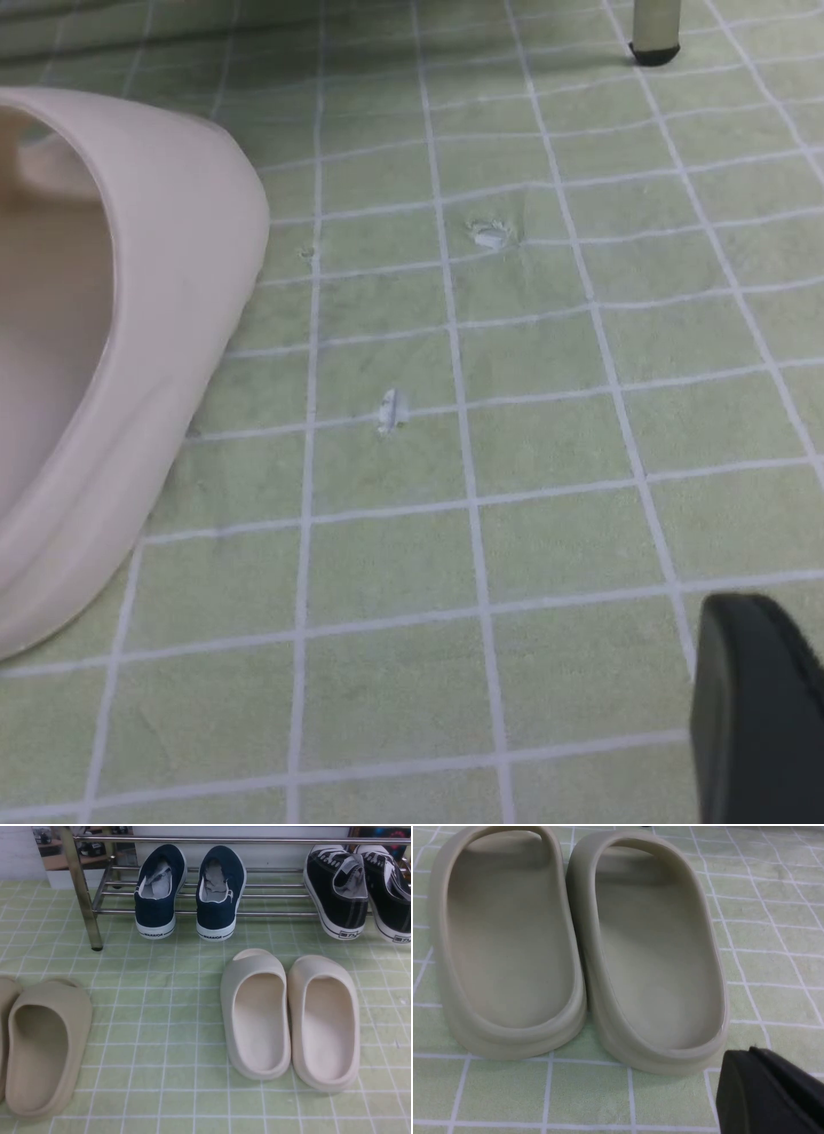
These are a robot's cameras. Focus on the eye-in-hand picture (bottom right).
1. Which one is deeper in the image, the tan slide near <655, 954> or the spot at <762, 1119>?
tan slide near <655, 954>
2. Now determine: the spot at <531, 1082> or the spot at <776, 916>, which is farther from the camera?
spot at <776, 916>
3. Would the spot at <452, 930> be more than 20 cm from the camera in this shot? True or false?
True
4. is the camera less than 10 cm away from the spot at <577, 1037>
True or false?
False
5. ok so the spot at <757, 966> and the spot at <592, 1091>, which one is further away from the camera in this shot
spot at <757, 966>
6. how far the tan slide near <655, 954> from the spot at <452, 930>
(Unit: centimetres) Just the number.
14.4
